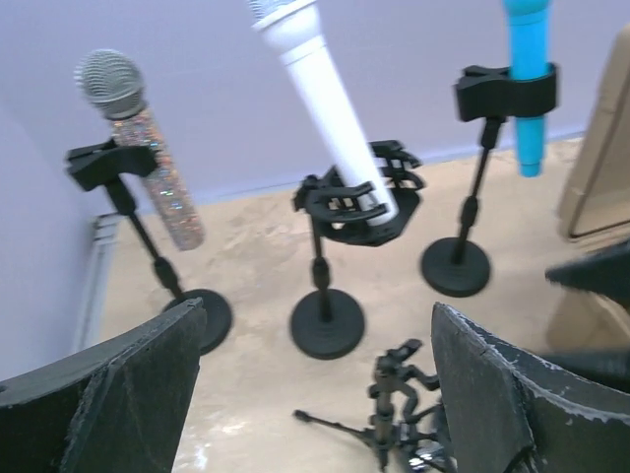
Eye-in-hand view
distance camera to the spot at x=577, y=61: 745 mm
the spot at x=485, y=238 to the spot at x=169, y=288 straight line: 494 mm
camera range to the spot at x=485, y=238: 689 mm
